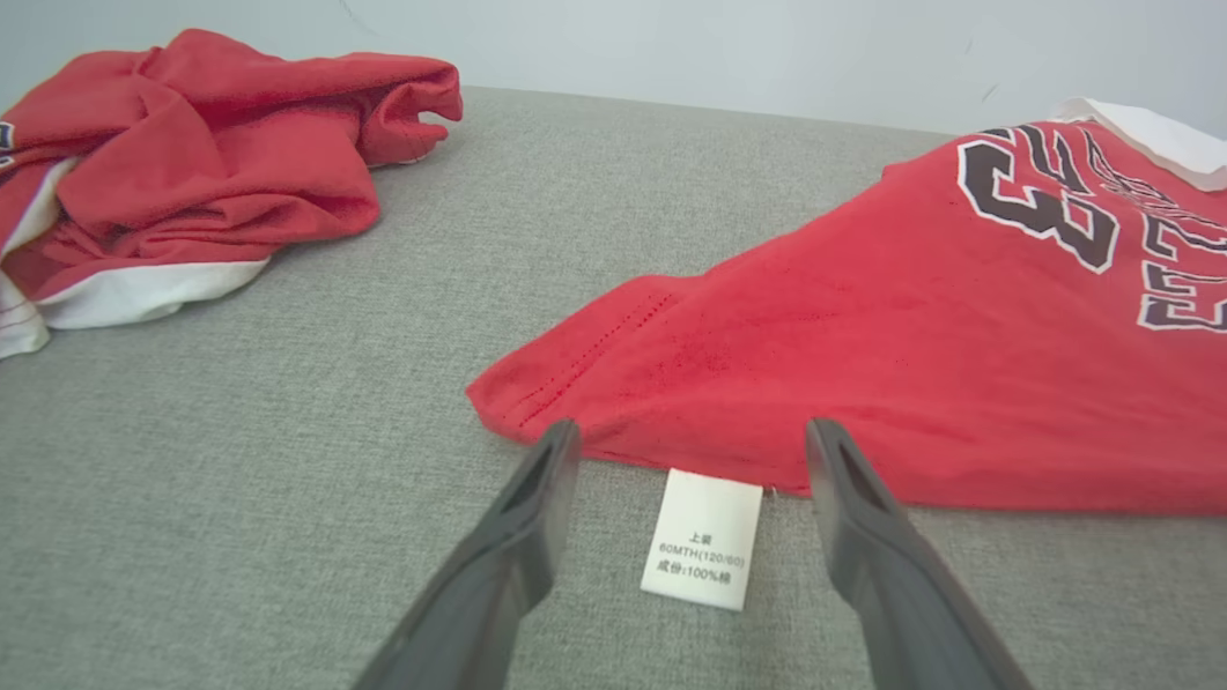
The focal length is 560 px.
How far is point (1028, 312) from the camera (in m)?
0.206
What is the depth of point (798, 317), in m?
0.191
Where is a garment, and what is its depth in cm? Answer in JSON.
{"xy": [179, 157], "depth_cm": 19.1}
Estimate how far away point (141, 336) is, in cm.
18.5
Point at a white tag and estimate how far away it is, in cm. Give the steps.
Pixel: (699, 562)
Edges: (690, 601), (715, 479)
Span in pixels = √((715 - 690)² + (601 - 479)²) = 125 px
True span ≈ 3.5 cm
Distance from the camera = focal length · true span / span in pixels = 560 · 3.5 / 125 = 15.7 cm
